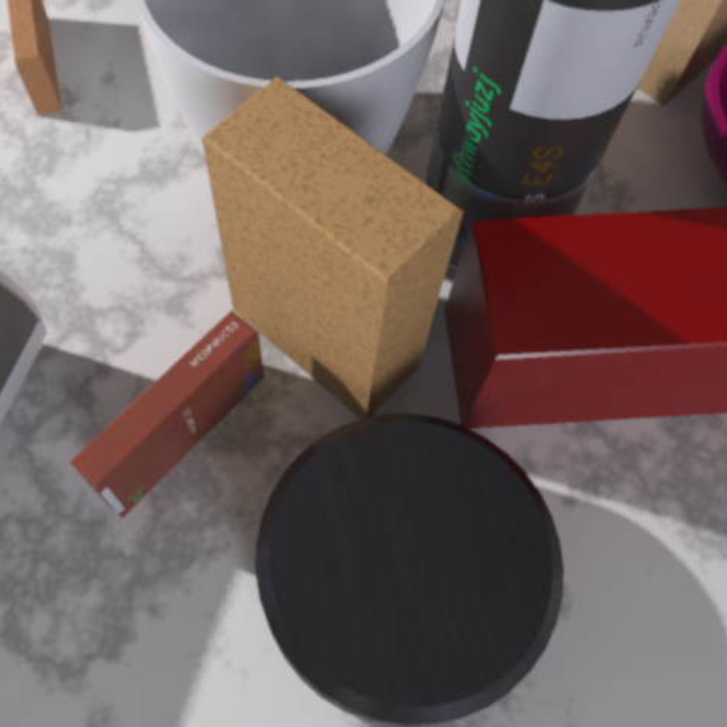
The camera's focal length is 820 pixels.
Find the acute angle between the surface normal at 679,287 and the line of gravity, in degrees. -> Around 0 deg
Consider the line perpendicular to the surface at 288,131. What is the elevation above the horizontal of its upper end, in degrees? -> Around 90 deg
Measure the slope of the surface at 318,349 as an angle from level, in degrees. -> Around 90 deg
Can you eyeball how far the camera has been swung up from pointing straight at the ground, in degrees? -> Around 25 deg
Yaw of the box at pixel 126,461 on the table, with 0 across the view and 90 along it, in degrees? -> Around 49 deg
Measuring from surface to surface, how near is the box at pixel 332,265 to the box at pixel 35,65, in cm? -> Around 11.5 centimetres
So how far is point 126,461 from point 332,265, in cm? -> Around 8.3 centimetres
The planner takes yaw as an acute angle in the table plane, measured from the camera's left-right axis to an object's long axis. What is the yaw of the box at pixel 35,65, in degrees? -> Around 75 deg
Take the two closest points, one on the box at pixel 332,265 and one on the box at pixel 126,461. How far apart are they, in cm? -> Around 1.1 centimetres
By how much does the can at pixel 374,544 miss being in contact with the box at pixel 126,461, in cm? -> Around 3.4 centimetres
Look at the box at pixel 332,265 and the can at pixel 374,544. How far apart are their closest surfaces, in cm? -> Around 0.9 centimetres
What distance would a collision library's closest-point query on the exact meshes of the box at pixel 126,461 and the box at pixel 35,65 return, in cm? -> Around 13.3 centimetres
